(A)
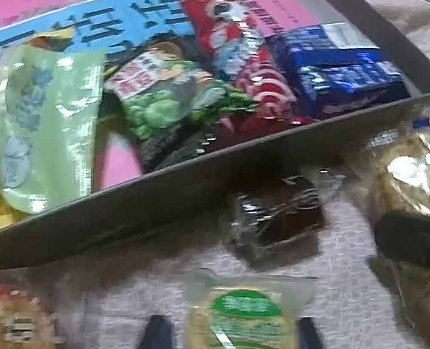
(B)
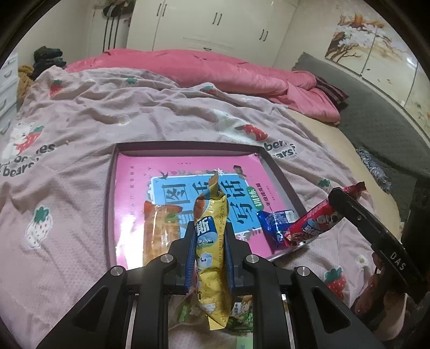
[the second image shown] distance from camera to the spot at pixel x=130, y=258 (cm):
16.3
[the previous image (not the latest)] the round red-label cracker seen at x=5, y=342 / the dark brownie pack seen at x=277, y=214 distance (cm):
9.2
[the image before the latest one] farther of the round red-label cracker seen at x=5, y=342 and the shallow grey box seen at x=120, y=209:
shallow grey box
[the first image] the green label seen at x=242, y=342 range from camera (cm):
9.7
